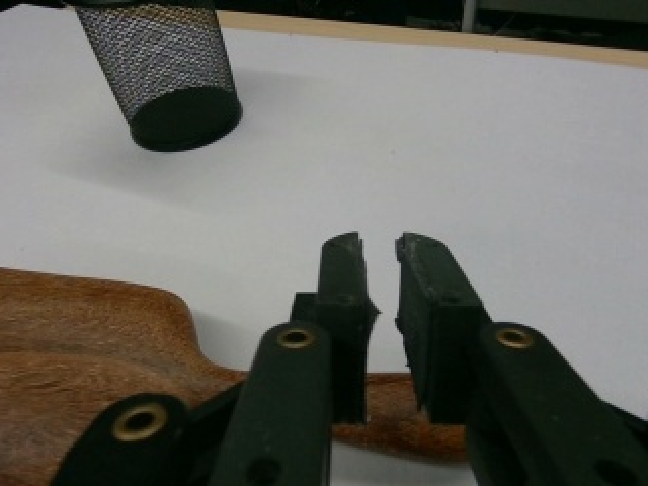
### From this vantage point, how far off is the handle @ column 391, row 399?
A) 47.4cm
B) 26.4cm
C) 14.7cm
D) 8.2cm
C

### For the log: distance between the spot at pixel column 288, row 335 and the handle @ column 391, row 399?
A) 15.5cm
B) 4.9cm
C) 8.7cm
C

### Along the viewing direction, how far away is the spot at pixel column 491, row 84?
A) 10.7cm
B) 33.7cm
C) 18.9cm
B

